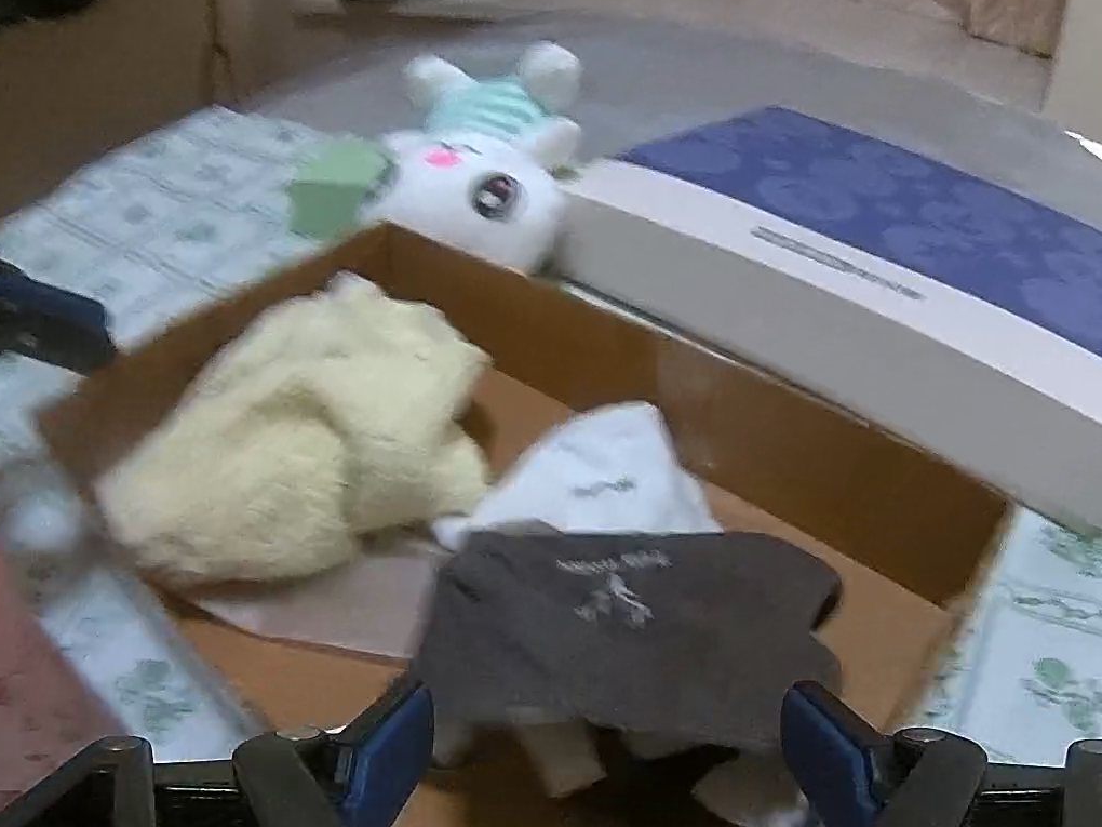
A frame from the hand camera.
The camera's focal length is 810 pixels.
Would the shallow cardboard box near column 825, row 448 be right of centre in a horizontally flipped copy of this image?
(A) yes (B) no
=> (B) no
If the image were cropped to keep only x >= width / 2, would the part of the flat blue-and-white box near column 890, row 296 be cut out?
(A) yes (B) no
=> (B) no
